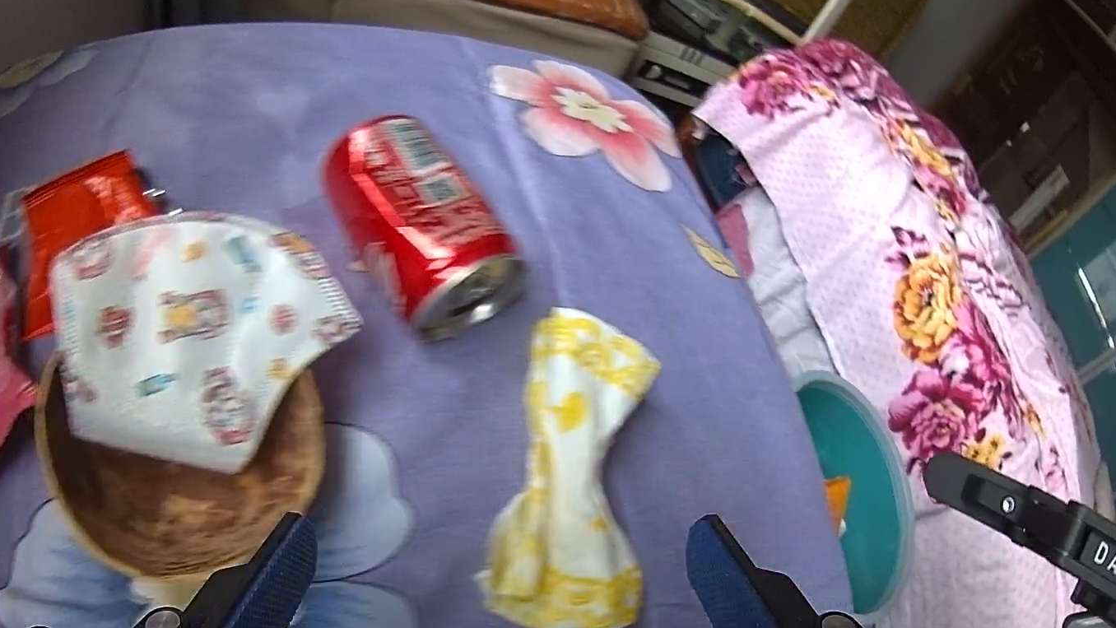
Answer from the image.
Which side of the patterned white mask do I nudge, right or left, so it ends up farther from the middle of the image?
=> right
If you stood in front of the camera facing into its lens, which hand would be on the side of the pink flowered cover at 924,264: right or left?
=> left
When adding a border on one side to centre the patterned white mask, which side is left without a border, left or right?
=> right
